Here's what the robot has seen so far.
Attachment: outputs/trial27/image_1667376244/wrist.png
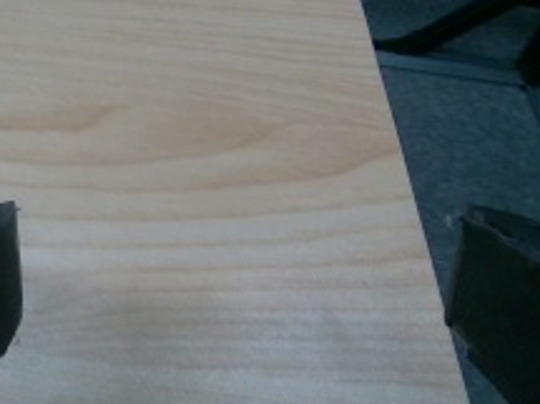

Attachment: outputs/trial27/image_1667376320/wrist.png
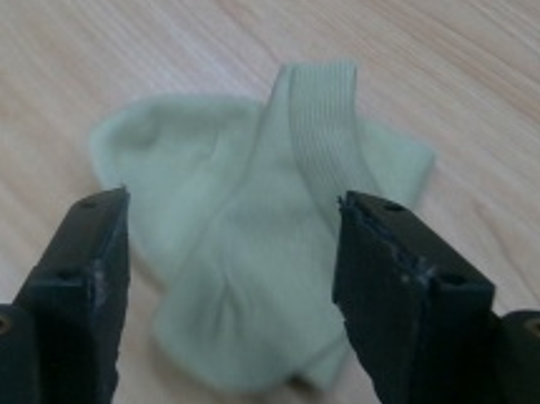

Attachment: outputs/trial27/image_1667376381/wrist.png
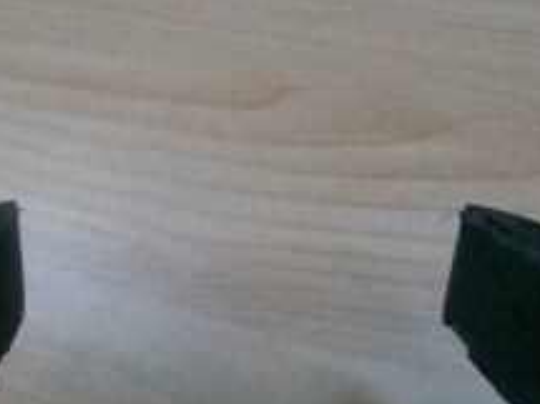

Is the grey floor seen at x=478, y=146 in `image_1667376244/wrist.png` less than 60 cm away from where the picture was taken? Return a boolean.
False
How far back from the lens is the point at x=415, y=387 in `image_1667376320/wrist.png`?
Roughly 8.0 cm.
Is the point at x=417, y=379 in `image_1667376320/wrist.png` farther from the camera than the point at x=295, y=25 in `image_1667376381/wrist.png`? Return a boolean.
False
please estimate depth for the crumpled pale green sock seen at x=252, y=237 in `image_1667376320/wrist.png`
Roughly 15.1 cm.
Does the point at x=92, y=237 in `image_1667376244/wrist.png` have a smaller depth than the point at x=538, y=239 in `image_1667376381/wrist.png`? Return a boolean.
False
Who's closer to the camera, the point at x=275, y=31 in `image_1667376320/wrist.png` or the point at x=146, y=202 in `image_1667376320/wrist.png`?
The point at x=146, y=202 in `image_1667376320/wrist.png`.
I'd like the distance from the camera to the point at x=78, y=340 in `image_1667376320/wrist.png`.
Roughly 7.2 cm.
